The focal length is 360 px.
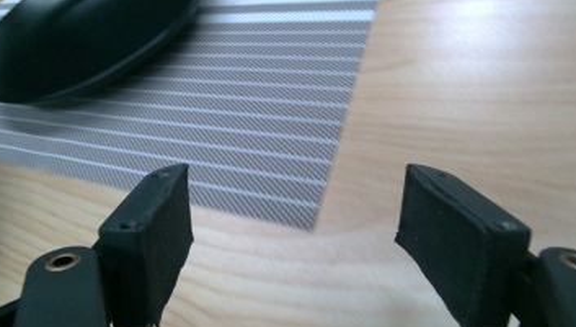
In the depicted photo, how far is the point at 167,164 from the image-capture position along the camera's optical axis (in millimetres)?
206

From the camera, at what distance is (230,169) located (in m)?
0.194

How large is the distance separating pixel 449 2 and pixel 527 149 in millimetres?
116

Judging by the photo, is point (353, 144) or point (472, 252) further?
point (353, 144)

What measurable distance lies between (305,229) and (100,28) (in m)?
0.268

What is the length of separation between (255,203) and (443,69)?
0.124 metres

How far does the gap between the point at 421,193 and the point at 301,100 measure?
0.129 metres

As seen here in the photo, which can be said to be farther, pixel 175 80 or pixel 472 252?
pixel 175 80

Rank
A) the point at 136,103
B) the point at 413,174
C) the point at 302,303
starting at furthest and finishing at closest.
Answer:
the point at 136,103 > the point at 302,303 > the point at 413,174

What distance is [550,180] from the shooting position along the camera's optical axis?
0.150m

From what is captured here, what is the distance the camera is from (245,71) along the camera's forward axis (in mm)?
236

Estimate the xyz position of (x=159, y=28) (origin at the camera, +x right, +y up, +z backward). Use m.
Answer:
(-0.105, 0.109, -0.281)

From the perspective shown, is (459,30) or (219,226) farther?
(459,30)

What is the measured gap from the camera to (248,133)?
8.05 inches

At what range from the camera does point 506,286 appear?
0.072m

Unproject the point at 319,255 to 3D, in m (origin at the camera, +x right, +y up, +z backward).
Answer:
(0.013, -0.041, -0.158)

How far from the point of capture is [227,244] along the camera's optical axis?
0.170 meters

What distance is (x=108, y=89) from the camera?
0.856 feet

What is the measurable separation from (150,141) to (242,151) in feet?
0.214

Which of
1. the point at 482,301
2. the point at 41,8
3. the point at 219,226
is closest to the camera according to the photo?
the point at 482,301

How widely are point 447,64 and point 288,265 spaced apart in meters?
0.138

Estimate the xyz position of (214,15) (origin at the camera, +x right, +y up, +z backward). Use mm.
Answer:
(-59, 119, -282)

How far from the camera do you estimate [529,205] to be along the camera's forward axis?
14.9 centimetres
